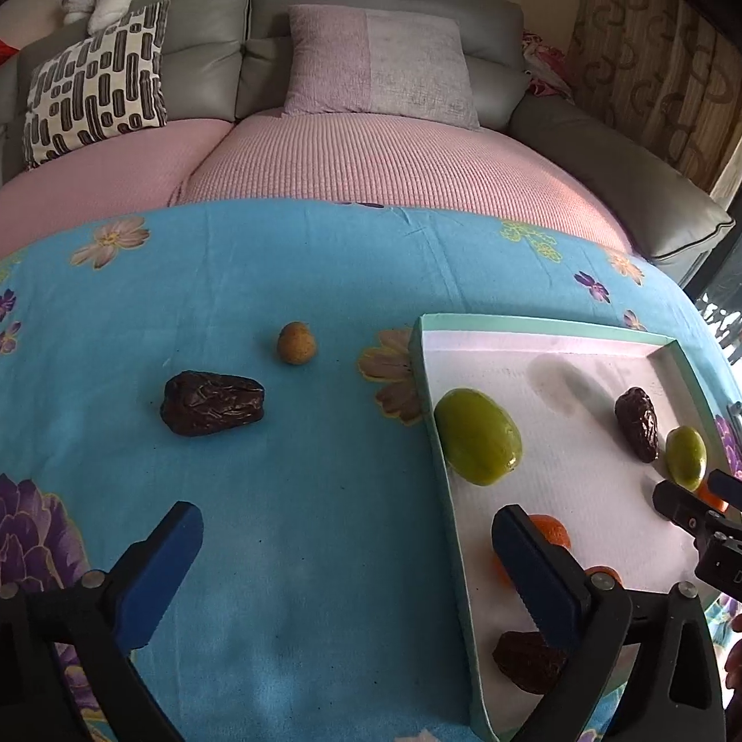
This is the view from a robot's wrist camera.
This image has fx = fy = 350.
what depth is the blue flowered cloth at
9.5 in
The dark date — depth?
6.4 in
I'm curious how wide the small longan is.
0.9 in
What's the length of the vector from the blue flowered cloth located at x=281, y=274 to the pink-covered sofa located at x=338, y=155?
10.4 in
